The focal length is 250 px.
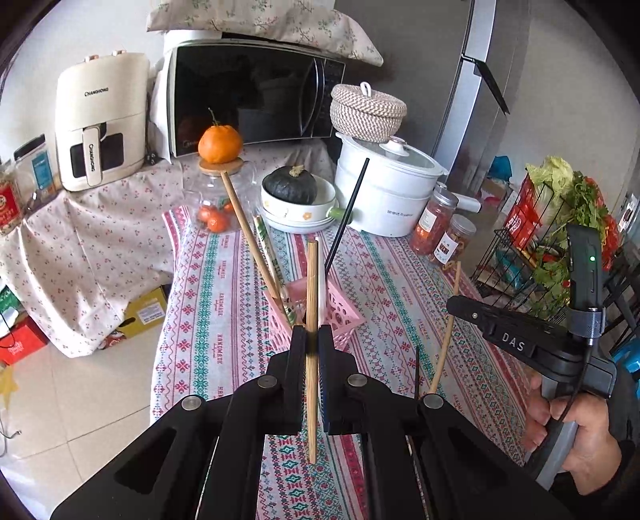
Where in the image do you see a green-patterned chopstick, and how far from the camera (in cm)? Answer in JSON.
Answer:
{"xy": [272, 257], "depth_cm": 23.6}

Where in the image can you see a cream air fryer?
(100,120)

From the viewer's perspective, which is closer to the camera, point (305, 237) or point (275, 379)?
point (275, 379)

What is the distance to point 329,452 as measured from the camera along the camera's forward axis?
22.1 centimetres

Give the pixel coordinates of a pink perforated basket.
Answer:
(340, 319)

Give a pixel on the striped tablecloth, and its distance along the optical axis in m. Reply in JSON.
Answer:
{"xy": [216, 305], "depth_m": 0.338}

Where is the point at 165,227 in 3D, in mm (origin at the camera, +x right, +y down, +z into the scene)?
(-375, -109, 540)

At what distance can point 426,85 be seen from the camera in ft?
1.702

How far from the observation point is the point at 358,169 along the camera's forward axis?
447 mm

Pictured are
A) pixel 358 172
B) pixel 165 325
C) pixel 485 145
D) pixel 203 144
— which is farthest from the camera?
pixel 485 145

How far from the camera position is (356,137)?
473 mm

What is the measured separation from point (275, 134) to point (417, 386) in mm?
623

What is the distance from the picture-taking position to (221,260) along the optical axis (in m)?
0.403

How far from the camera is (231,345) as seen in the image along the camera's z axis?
300mm

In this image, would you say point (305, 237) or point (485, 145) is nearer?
point (305, 237)

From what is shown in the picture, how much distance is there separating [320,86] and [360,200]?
1.151 feet

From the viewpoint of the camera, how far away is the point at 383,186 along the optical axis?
1.437 ft

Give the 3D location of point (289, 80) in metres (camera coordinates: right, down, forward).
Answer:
(-0.057, -0.462, 0.465)

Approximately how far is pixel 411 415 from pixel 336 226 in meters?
0.499

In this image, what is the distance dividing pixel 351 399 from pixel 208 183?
436mm

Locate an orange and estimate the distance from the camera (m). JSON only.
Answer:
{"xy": [220, 144], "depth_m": 0.361}

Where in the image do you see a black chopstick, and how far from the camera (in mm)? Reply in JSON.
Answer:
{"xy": [345, 216], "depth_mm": 260}

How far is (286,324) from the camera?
22.6 centimetres
